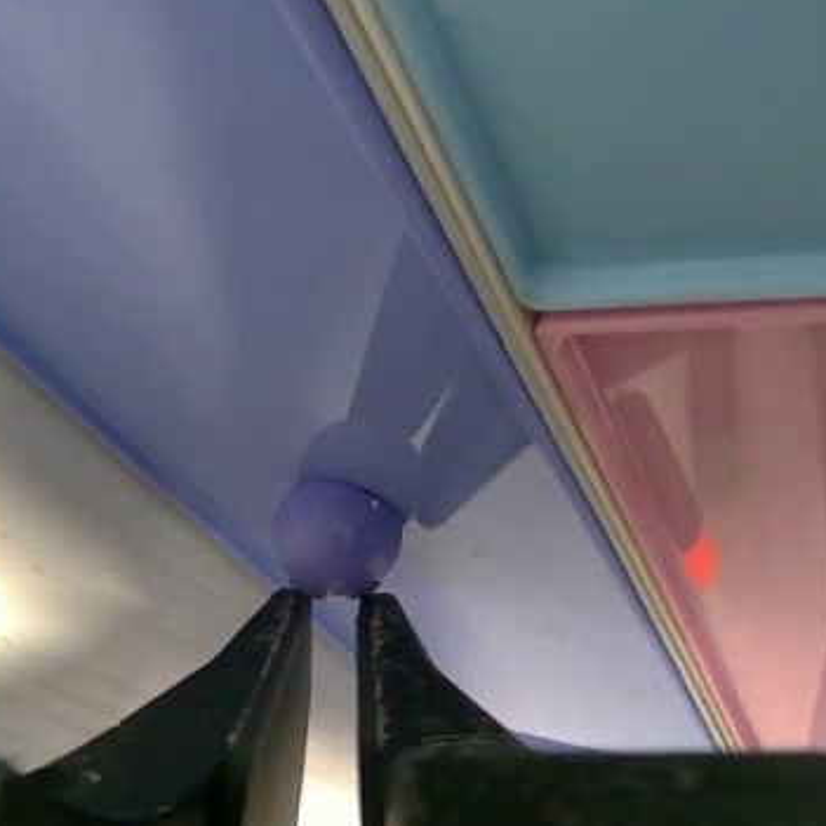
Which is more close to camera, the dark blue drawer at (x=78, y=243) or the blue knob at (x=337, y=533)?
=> dark blue drawer
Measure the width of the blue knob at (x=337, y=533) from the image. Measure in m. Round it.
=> 0.02
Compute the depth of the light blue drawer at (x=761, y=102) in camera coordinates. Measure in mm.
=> 68
